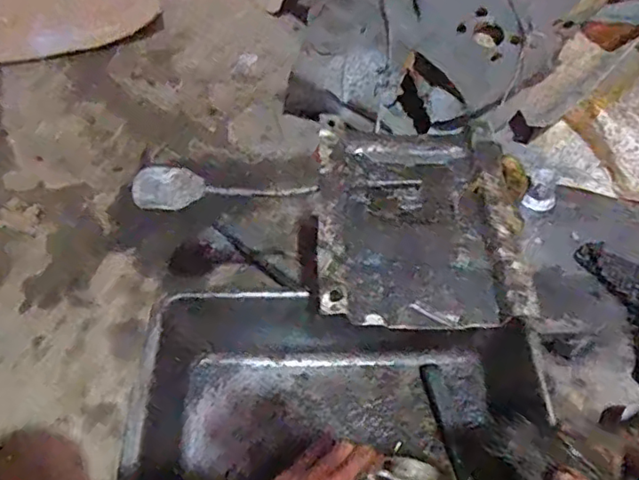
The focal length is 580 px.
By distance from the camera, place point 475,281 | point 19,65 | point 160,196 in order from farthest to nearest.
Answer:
1. point 19,65
2. point 160,196
3. point 475,281

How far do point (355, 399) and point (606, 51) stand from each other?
804 millimetres

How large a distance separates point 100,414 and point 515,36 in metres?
0.88

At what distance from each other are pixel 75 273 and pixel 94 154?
11.88 inches

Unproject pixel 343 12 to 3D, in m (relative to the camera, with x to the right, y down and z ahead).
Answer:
(0.047, -0.434, 1.087)

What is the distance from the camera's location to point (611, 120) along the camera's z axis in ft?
3.18

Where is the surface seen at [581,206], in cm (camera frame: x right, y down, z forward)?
(50.2, -6.4, 108.6)

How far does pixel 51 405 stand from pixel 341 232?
544 mm

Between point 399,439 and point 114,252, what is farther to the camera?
point 114,252

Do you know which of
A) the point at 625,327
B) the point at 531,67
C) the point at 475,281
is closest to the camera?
the point at 475,281

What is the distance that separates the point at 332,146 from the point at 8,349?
1.948ft

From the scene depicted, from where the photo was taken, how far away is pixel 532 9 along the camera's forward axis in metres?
0.99

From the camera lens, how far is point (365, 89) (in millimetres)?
1040

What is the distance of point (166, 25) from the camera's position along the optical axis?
1.35 metres

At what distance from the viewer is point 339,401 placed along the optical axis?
66.4 cm

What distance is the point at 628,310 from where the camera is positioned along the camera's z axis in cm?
91.6

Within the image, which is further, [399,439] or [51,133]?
[51,133]

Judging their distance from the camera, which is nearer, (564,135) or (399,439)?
(399,439)

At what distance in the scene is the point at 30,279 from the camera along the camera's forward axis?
3.096ft

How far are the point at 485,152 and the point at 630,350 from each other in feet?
1.70

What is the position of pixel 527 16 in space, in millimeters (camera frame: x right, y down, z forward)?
(358, -384, 968)

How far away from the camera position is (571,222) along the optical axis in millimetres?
1073

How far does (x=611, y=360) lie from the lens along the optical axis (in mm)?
886
